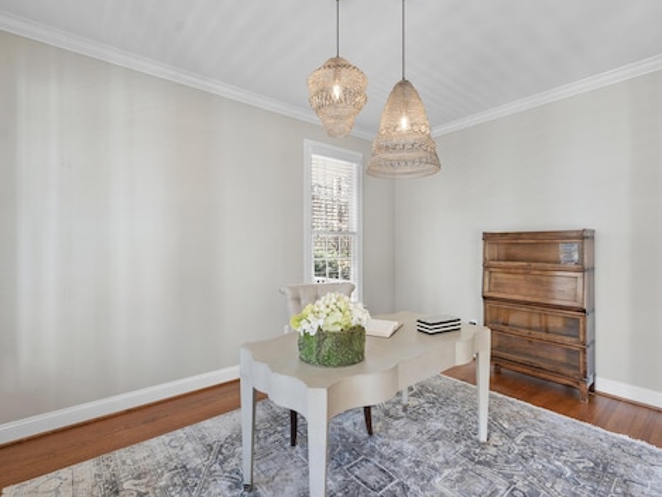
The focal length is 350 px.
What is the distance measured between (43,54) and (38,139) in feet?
1.92

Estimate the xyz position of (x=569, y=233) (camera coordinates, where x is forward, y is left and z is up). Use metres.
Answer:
(2.86, -2.02, 0.13)

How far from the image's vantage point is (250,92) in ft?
10.9

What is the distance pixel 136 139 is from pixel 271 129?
125cm

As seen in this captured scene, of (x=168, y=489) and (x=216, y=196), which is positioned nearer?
(x=168, y=489)

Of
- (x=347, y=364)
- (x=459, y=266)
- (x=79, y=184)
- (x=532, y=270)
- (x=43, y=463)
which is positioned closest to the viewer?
(x=347, y=364)

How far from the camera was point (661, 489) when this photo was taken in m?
1.74

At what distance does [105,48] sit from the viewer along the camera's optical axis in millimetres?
2608

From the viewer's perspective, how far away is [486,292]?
3.43 metres

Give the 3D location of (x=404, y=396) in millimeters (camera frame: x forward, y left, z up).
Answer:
(2720, -587, -1162)

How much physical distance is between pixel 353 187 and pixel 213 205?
5.89 ft

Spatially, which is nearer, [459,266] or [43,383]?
[43,383]

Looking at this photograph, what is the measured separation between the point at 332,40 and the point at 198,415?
115 inches

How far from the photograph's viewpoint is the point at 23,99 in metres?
2.34

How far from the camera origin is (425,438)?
2.24 metres

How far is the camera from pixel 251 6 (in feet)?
7.07

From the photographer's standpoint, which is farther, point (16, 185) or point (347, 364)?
point (16, 185)

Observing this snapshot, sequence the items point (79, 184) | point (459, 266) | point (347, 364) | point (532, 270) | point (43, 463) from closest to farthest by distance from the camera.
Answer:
point (347, 364), point (43, 463), point (79, 184), point (532, 270), point (459, 266)

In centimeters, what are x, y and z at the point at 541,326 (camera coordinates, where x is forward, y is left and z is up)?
(306, -190, -70)

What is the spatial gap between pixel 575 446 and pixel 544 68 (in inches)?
111

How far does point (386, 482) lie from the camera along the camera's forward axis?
1.84 meters

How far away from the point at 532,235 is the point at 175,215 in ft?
10.3

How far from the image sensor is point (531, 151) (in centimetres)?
338
